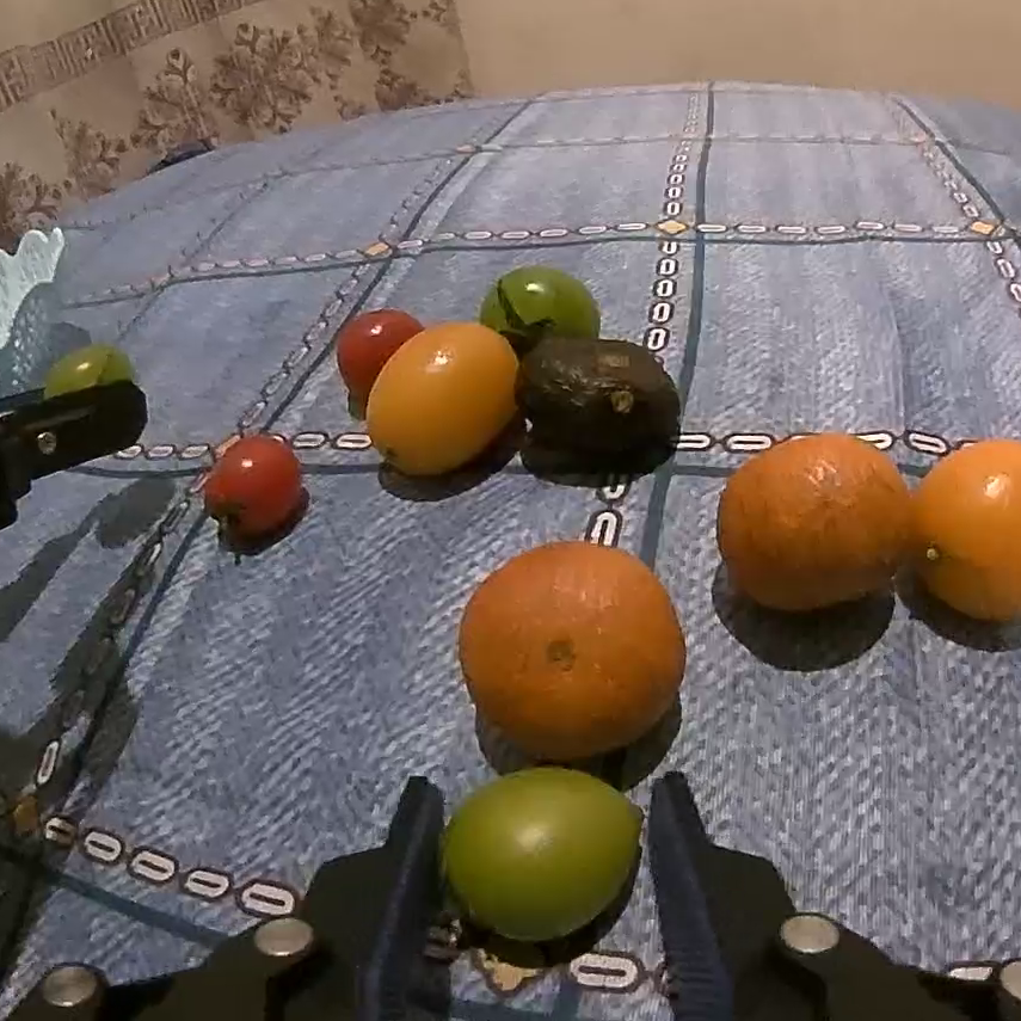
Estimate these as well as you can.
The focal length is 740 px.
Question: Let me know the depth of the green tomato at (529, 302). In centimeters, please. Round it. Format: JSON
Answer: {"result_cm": 19}

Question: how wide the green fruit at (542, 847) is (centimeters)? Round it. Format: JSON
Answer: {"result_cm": 3}

